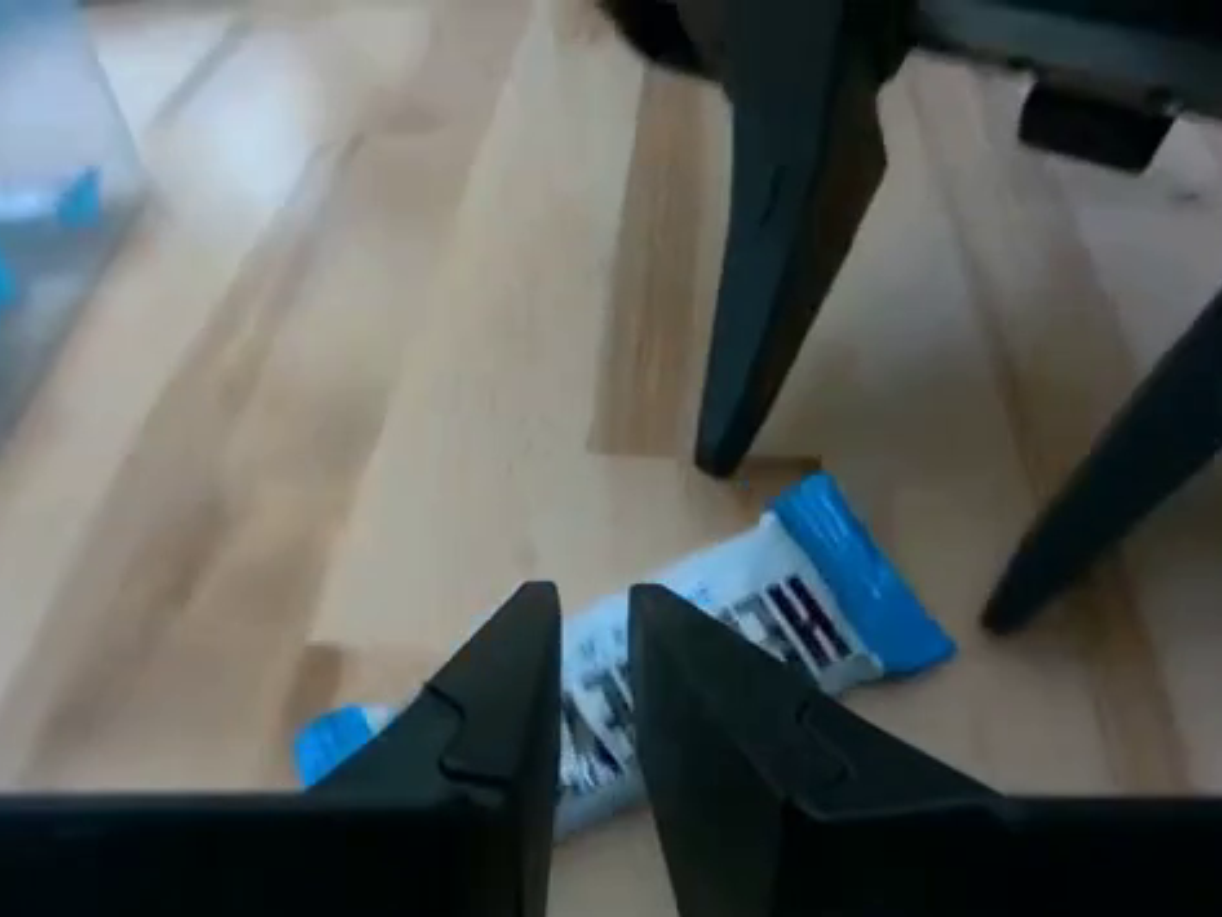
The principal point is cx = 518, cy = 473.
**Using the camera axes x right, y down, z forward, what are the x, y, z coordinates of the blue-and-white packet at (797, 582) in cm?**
(4.1, 1.6, 12.4)

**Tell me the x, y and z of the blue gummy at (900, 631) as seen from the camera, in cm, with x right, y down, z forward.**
(5.5, 2.3, 12.0)

